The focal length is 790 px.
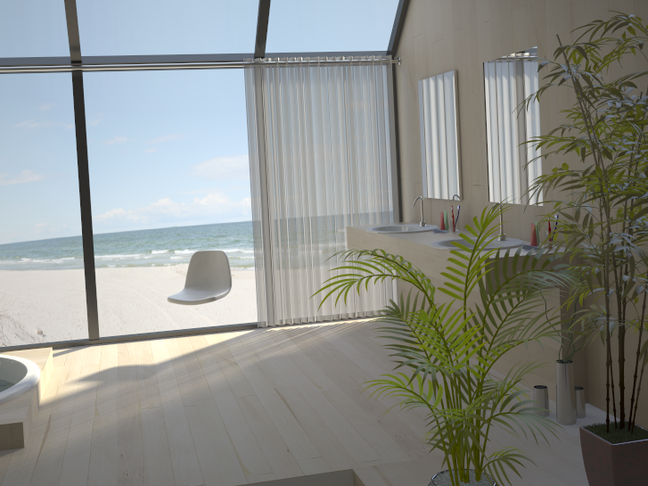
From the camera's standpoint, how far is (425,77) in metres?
5.75

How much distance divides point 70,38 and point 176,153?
1051 cm

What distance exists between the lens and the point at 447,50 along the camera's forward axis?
17.5 feet

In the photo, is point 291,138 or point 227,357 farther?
point 291,138

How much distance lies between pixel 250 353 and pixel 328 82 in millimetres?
2203

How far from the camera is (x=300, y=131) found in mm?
6127

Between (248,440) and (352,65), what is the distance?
11.1ft

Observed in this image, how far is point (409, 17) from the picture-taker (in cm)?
596

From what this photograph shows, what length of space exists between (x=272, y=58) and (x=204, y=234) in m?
10.5

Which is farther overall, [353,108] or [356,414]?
[353,108]

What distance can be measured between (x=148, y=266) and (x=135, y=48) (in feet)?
14.5

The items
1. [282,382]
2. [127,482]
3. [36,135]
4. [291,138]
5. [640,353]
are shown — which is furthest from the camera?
[36,135]

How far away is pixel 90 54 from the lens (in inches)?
608

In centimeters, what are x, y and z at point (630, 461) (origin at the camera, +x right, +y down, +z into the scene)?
(106, 75, 279)

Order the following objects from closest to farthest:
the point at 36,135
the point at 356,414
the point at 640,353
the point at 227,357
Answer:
the point at 640,353 < the point at 356,414 < the point at 227,357 < the point at 36,135

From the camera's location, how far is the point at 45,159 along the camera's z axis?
15.3 m

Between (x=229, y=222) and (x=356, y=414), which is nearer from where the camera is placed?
(x=356, y=414)

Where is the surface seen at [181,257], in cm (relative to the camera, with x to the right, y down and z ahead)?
(-293, 29, 1622)

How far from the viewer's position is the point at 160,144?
1594 cm

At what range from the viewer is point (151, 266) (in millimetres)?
16126

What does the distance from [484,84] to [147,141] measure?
39.3 ft

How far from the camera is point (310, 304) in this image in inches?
246

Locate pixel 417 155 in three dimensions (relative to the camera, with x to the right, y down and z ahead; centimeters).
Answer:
(72, -67, 604)
